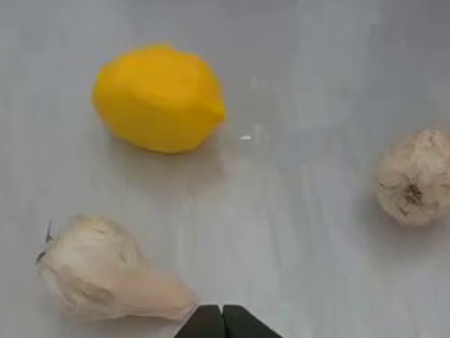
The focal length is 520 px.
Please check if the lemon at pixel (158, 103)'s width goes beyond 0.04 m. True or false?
true

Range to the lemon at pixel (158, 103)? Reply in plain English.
The lemon at pixel (158, 103) is at a depth of 23.9 cm.

